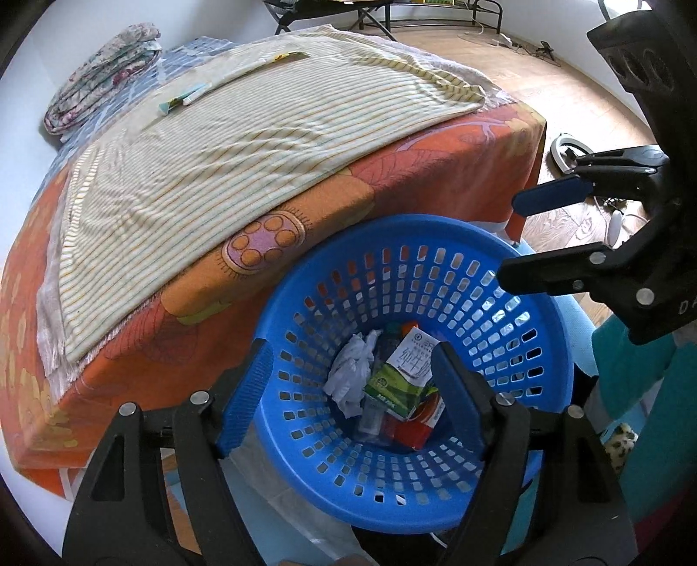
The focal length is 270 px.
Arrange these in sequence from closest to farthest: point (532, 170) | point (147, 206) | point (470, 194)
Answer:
point (147, 206) < point (470, 194) < point (532, 170)

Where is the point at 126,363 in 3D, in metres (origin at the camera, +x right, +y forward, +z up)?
(-0.167, 0.141, -0.067)

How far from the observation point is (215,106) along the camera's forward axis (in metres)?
0.245

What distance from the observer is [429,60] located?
29.3cm

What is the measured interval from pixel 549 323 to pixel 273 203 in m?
0.233

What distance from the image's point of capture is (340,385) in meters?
0.318

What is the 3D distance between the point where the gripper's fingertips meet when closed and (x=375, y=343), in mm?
204

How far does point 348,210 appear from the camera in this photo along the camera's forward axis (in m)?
0.177

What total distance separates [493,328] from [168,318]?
30.5cm

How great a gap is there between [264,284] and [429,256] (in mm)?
158

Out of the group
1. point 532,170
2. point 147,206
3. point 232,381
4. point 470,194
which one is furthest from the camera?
point 532,170

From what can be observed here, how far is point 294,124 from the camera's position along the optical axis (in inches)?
8.13

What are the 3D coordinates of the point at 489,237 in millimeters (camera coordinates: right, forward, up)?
(119, 204, 32)

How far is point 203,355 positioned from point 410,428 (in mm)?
273

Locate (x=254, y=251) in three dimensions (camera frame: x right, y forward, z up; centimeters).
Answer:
(-5.9, 16.0, 1.4)

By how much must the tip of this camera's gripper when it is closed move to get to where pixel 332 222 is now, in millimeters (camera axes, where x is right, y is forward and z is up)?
(-11, 47, 69)

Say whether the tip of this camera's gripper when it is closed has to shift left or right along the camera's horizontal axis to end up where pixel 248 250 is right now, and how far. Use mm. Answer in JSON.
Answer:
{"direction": "left", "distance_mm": 63}

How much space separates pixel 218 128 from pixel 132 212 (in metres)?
0.117

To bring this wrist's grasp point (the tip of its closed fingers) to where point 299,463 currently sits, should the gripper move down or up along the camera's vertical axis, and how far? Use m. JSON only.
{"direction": "down", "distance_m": 0.100}

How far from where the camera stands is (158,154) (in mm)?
213

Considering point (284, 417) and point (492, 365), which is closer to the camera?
point (284, 417)

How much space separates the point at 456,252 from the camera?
23.7 cm

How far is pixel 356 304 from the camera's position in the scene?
325 mm

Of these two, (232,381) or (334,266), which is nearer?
(232,381)

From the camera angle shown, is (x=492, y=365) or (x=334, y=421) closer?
(x=492, y=365)

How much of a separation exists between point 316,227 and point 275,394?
0.130 m

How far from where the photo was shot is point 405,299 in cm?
34.4
